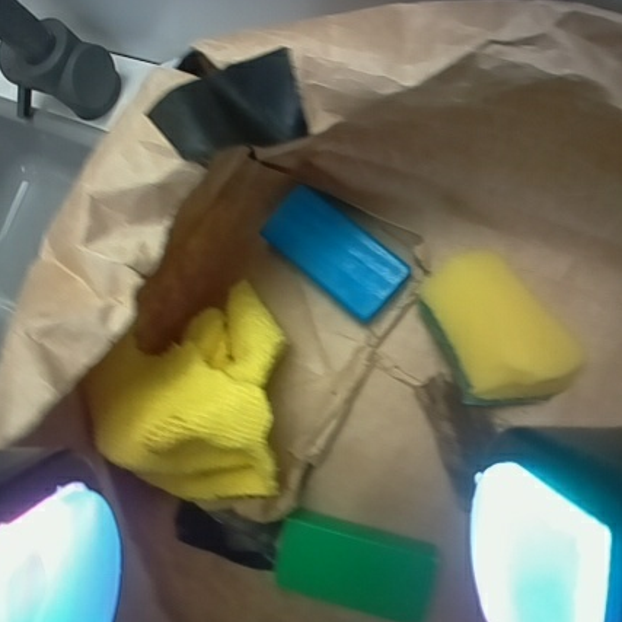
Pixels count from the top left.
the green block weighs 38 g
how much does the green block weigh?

38 g

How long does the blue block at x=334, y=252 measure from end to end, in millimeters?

62 mm

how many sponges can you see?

there is one sponge.

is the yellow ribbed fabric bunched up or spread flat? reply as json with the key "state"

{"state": "bunched up"}

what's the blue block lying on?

crinkled brown paper

